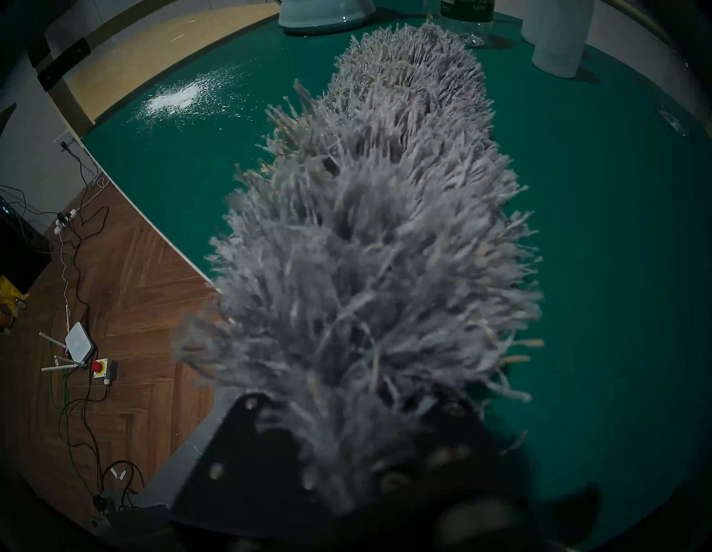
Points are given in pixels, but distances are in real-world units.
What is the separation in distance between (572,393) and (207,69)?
474 mm

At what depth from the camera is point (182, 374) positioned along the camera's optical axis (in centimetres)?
90.1

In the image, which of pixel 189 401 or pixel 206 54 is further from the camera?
pixel 189 401

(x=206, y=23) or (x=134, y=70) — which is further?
(x=206, y=23)

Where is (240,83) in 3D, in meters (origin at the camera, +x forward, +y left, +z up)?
(0.263, 0.121, 0.206)

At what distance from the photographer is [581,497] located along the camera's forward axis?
0.08 metres

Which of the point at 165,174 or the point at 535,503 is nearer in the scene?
the point at 535,503

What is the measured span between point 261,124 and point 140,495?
1044 millimetres

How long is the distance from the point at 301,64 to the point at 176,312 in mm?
1066

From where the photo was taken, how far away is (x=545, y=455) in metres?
0.09

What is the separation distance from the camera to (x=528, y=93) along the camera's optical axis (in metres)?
0.21

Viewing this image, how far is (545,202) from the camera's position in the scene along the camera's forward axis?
150mm

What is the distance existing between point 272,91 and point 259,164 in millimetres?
115

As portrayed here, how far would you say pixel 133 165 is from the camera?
214 millimetres

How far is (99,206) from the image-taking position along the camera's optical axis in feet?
4.80

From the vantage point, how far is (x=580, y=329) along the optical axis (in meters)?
0.11

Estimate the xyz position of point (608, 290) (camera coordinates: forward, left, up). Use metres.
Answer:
(0.120, -0.133, -0.008)
